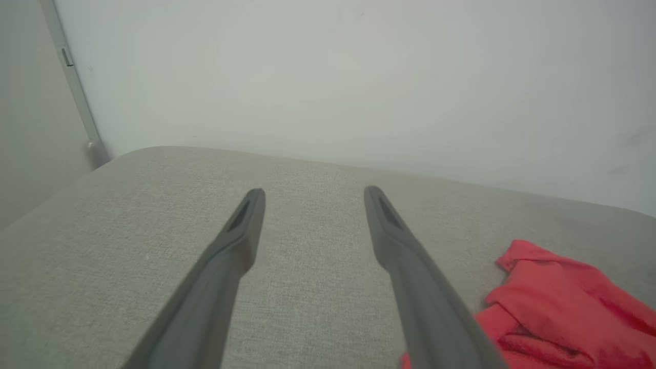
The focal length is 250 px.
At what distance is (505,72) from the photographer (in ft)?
1.739

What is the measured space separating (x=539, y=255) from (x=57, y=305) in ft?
1.537

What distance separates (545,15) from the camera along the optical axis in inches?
18.65

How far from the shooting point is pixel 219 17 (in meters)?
0.511

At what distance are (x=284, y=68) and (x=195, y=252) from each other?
43.5 cm

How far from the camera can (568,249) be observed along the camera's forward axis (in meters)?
0.326

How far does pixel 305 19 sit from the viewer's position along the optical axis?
503 mm

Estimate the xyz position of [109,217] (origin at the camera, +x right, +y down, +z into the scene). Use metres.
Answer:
(-0.257, 0.050, 0.289)

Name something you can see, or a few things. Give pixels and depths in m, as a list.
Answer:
- plain pale wall (328, 77): 0.557 m
- slim grey metal strip (75, 87): 0.594 m

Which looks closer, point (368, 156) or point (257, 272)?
point (257, 272)

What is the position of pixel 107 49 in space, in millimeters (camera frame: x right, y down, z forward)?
(-506, -290, 557)

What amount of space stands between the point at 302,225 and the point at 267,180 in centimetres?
11.8

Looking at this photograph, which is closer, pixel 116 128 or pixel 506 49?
pixel 506 49

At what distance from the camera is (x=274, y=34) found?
20.51 inches

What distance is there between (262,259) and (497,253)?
0.280 m

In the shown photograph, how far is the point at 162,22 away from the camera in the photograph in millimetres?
522

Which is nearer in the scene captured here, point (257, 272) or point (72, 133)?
point (257, 272)

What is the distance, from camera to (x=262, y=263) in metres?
0.255
